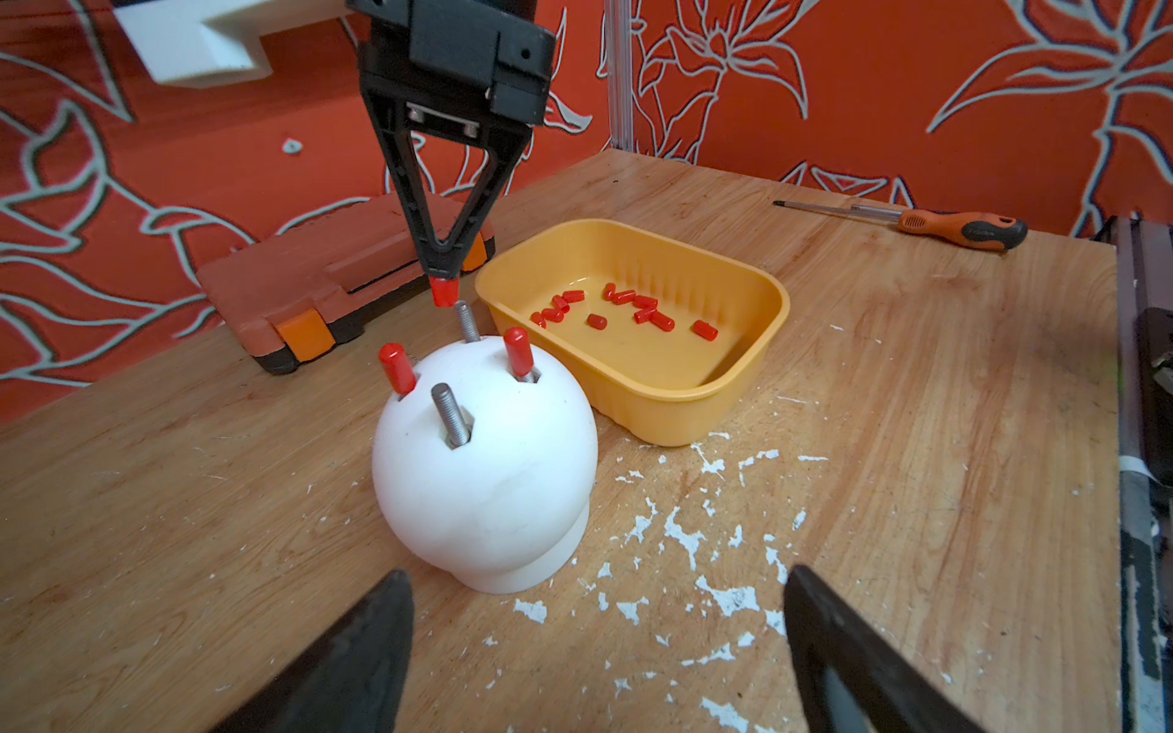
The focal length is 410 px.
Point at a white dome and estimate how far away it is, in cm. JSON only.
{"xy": [481, 468], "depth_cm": 17.4}
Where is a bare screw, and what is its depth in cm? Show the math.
Pixel: (467, 319)
Endpoints: (459, 300), (473, 342)
Apparent span = √((473 - 459)² + (342 - 300)²) = 44 px
True span ≈ 2.2 cm
Depth = focal length · true span / apparent span = 410 · 2.2 / 44 = 20.5 cm
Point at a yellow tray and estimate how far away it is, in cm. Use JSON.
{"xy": [666, 413], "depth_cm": 25.8}
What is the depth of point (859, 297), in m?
0.408
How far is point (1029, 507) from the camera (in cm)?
24.5
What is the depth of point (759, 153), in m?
0.723
